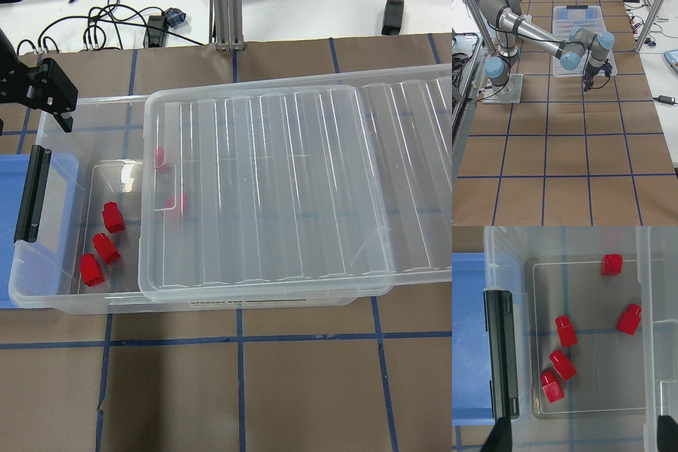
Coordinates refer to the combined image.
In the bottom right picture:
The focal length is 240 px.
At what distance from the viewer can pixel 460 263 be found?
446 mm

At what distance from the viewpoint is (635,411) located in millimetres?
507

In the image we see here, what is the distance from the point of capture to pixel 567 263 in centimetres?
47.0

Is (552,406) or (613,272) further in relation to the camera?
(552,406)

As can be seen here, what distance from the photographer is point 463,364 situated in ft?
1.596

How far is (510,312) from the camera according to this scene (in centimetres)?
31.6

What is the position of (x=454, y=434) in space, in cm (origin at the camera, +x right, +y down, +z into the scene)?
(-23.2, 20.1, 50.3)

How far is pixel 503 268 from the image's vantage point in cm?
34.1

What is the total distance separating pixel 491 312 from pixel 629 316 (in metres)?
0.259

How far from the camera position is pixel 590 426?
50.8 cm

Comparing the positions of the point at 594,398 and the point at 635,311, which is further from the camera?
the point at 594,398

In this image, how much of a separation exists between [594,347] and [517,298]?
0.611 ft

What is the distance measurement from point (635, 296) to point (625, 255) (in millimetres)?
85

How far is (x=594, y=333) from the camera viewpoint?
487 millimetres

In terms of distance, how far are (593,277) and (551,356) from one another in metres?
0.178

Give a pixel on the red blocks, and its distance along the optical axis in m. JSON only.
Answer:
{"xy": [563, 364], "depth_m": 0.457}

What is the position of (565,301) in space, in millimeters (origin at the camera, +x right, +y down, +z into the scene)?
(1, -75, 479)
